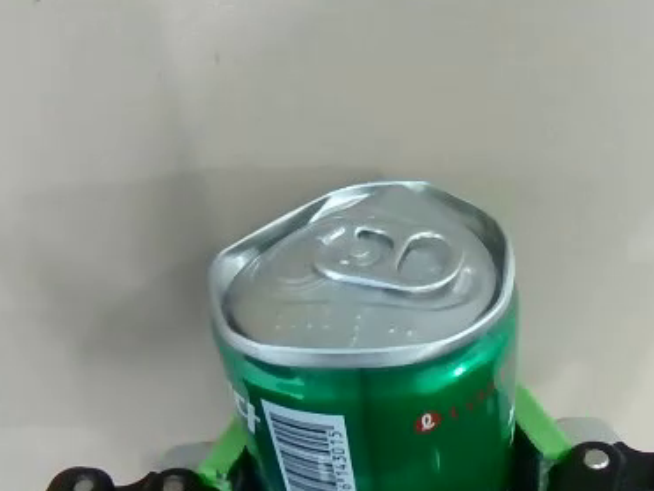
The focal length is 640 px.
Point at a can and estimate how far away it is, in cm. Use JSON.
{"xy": [364, 312], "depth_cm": 9.3}
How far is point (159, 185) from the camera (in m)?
0.125
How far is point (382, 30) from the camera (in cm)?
11.4
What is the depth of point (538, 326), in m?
0.149
